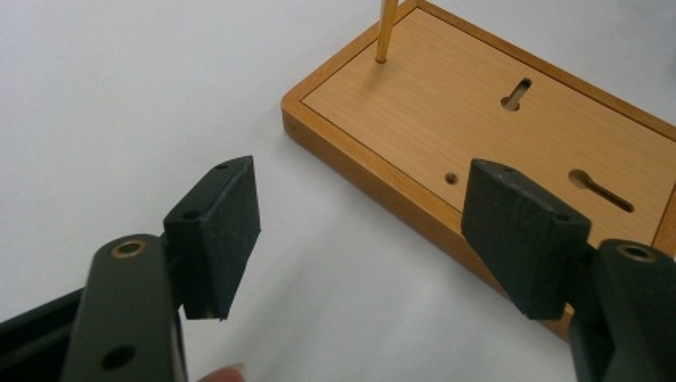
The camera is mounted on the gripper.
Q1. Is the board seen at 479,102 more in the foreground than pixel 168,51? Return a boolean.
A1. true

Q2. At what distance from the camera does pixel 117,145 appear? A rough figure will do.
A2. 17 cm

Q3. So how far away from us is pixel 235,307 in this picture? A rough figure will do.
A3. 14 cm

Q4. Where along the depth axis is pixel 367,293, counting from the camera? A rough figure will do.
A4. 15 cm

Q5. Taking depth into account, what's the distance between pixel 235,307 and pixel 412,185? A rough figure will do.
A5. 9 cm

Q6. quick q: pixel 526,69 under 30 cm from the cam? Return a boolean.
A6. true

